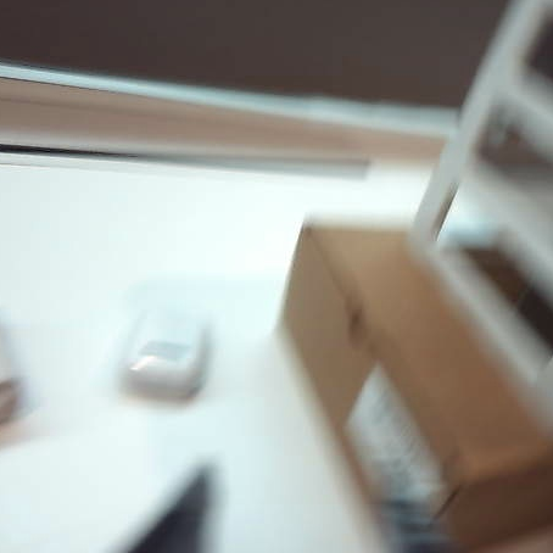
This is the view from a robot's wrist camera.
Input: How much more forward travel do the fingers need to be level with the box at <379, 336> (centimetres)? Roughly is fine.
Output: 14 cm
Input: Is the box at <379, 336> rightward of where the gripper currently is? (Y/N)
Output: Y
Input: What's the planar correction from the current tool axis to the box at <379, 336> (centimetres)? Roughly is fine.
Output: right 2 cm, down 7 cm
